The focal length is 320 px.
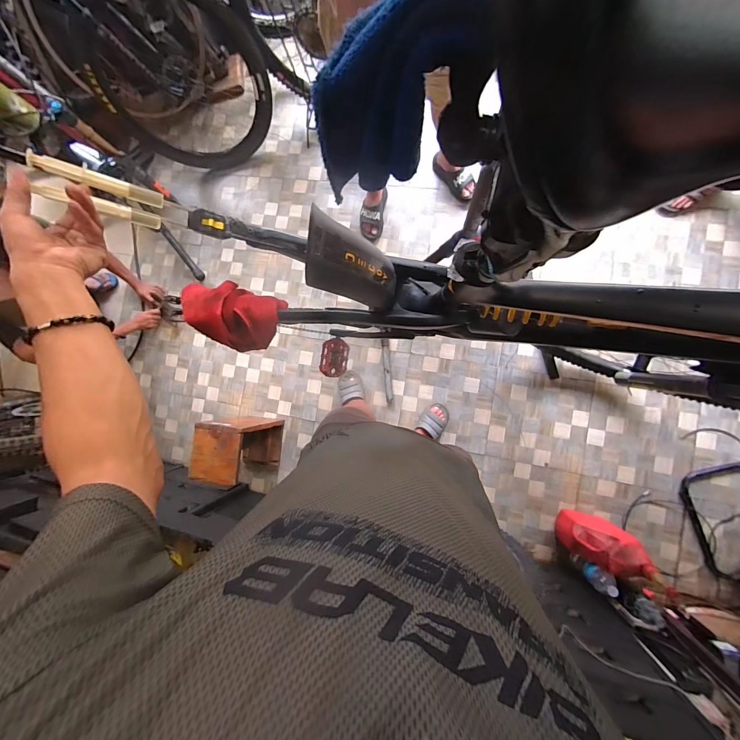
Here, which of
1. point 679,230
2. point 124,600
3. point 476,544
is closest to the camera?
point 124,600

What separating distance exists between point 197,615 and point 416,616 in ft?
0.453

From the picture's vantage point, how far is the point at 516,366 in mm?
1457

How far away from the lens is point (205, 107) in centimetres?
178.1

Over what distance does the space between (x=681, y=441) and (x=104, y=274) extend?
291.6 cm

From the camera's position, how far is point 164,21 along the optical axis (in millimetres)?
1433

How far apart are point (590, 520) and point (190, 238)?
2.350 m

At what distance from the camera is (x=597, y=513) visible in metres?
1.372

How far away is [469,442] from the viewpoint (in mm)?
1462

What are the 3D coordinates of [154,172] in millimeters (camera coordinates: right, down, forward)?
(-1272, -1166, 1899)

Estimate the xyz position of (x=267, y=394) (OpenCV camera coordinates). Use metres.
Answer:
(-0.522, 0.127, 1.641)

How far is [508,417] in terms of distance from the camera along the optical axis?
145.3cm

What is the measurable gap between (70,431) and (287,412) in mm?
1302

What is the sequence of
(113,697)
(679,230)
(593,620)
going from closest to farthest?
(113,697) → (593,620) → (679,230)

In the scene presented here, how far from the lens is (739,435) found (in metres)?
1.302

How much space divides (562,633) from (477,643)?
3.092 feet

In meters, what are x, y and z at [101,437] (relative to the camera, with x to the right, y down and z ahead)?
(-0.282, 0.071, 0.339)

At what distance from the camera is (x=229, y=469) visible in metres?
1.198

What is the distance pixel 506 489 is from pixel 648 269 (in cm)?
112.3

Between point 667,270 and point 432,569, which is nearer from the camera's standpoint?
point 432,569

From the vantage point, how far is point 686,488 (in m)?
1.331

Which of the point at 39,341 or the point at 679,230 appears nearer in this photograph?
the point at 39,341

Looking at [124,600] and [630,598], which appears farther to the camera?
[630,598]
